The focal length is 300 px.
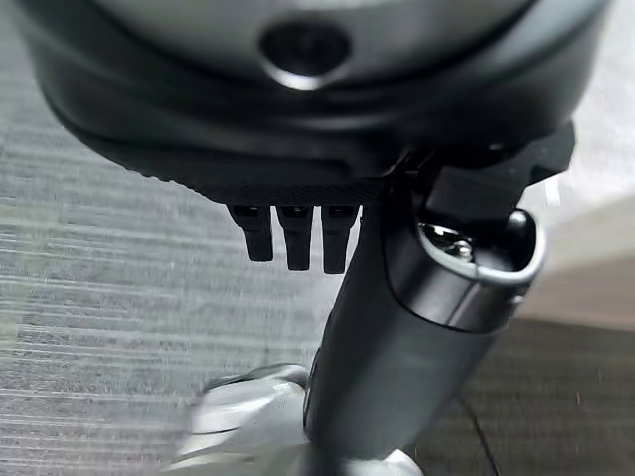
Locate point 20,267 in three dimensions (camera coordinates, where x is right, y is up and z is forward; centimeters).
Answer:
(-52.9, -5.4, 55.0)

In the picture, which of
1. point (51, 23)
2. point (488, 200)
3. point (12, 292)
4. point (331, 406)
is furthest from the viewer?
point (12, 292)

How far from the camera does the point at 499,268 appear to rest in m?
0.060

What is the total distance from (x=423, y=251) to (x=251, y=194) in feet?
0.162

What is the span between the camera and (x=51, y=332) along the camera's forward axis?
0.536 meters

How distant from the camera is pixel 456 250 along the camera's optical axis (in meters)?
0.061

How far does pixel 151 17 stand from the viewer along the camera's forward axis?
0.041 m

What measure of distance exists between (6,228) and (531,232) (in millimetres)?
786

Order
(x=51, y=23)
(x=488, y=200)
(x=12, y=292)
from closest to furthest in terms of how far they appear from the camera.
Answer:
(x=51, y=23), (x=488, y=200), (x=12, y=292)

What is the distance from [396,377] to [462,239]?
0.039m

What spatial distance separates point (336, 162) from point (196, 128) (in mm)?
25

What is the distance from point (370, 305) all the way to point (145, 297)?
0.591 m

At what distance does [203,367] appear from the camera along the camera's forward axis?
0.540 m

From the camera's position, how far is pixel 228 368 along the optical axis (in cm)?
54.1

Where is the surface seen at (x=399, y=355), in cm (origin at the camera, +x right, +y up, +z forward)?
(2.0, -2.9, 7.2)

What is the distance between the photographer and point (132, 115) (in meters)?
0.051

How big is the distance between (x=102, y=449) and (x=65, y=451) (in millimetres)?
64

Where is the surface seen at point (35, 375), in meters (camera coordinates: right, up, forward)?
(-0.486, -0.237, 0.522)

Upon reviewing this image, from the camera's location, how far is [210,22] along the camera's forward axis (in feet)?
0.136

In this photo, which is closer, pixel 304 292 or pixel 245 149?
pixel 245 149

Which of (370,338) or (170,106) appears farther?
(370,338)

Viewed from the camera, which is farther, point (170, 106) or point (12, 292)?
point (12, 292)

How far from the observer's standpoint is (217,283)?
1.870ft
